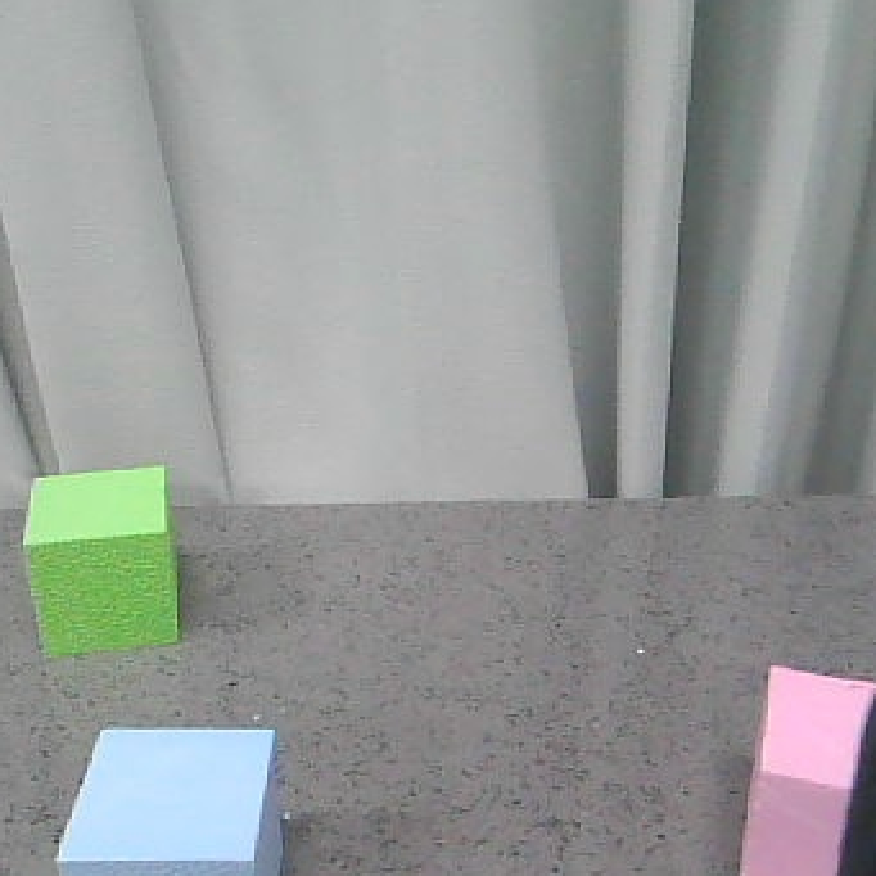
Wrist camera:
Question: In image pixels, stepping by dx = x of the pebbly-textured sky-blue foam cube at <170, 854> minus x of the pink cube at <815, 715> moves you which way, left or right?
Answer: left

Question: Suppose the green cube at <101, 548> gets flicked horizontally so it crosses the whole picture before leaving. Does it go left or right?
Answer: right

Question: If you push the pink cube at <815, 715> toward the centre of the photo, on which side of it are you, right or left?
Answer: right

